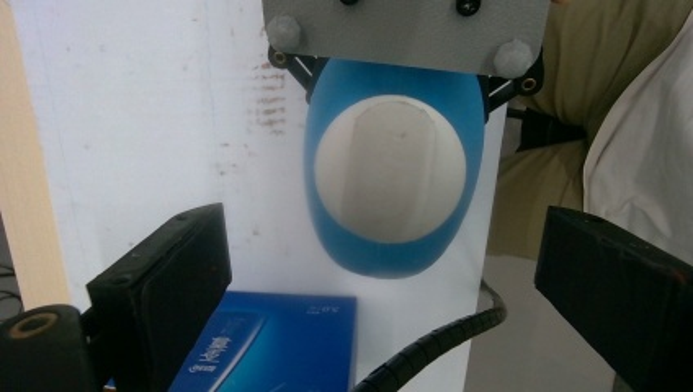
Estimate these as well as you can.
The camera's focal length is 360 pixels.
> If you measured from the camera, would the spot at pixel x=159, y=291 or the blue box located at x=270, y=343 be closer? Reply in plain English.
The spot at pixel x=159, y=291 is in front.
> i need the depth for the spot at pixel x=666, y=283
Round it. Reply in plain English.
Depth: 6 centimetres.
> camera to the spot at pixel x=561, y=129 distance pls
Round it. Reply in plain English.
The spot at pixel x=561, y=129 sits about 55 centimetres away.
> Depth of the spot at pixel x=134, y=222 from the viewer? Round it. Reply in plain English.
41 centimetres from the camera.
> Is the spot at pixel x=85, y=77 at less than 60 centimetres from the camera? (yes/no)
yes
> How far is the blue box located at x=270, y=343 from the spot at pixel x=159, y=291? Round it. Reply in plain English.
That's roughly 29 centimetres.
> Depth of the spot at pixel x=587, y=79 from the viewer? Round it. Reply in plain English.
About 43 centimetres.
